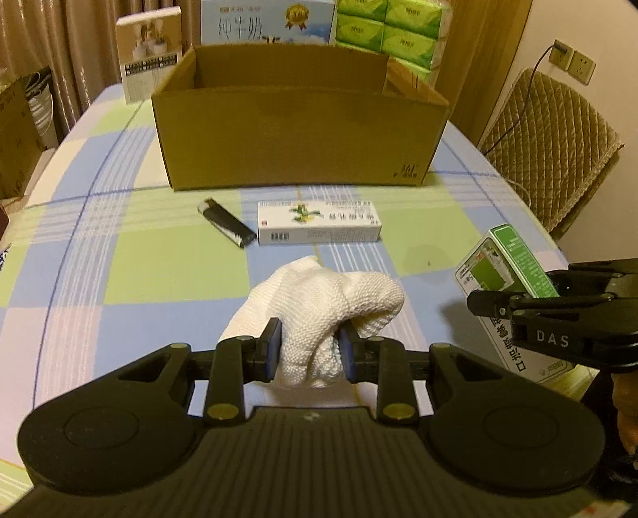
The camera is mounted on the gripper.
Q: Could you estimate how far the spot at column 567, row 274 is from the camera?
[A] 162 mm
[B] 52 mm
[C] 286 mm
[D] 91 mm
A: [A]
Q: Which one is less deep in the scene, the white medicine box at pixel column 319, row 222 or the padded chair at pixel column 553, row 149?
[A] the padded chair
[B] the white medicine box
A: [B]
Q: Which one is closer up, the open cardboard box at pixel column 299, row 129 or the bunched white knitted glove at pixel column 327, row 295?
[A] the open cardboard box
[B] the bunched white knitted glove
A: [B]
